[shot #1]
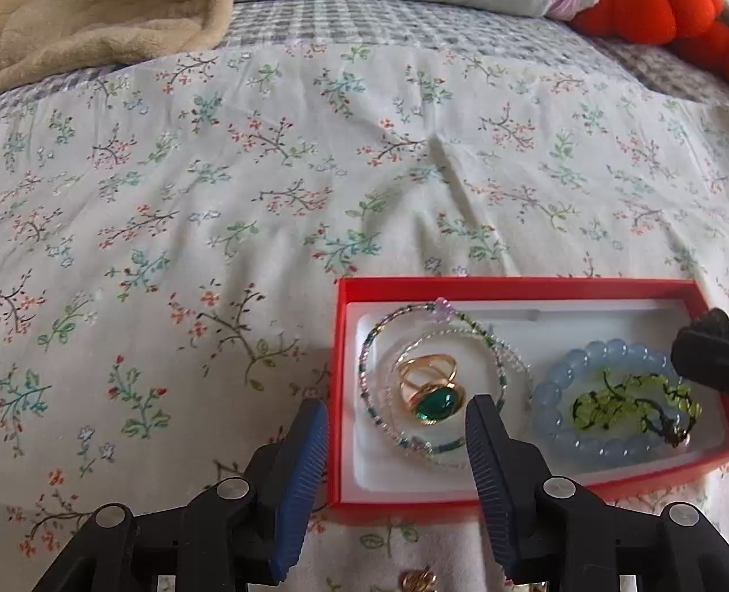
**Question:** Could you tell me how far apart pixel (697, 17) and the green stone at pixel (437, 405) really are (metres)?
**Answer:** Approx. 0.831 m.

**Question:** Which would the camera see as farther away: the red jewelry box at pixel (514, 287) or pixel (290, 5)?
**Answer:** Pixel (290, 5).

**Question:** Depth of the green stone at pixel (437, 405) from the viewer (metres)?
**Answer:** Approx. 0.151 m.

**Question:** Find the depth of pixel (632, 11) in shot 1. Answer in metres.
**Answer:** Approx. 0.507 m.

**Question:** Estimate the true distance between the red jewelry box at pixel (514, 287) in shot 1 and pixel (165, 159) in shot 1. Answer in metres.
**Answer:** Approx. 0.319 m.

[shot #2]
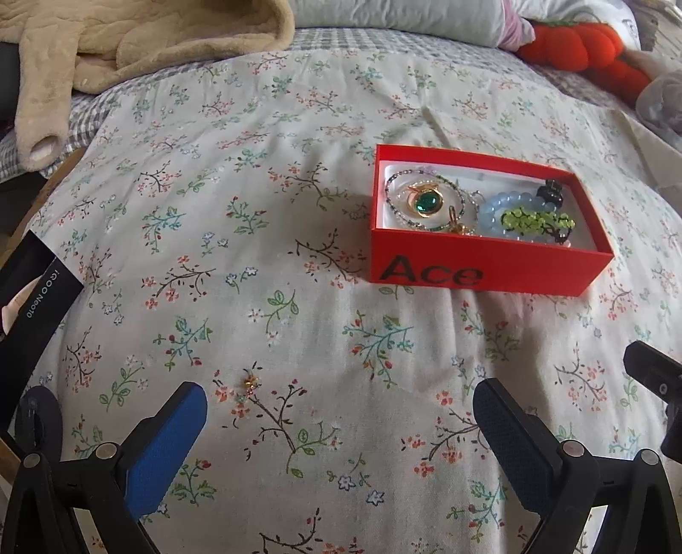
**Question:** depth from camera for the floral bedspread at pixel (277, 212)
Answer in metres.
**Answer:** Approx. 0.256 m.

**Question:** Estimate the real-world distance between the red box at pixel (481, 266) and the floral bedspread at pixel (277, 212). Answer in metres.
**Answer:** Approx. 0.167 m.

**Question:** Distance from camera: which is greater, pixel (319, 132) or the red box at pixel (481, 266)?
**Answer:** Pixel (319, 132).

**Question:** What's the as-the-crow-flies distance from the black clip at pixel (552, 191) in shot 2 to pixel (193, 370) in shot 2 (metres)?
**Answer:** Approx. 0.293 m.

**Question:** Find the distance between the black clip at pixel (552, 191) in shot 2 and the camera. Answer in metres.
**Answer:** Approx. 0.200 m.

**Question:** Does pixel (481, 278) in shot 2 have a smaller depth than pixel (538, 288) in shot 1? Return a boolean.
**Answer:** False

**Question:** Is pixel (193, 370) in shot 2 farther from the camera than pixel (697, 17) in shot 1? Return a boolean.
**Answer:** False

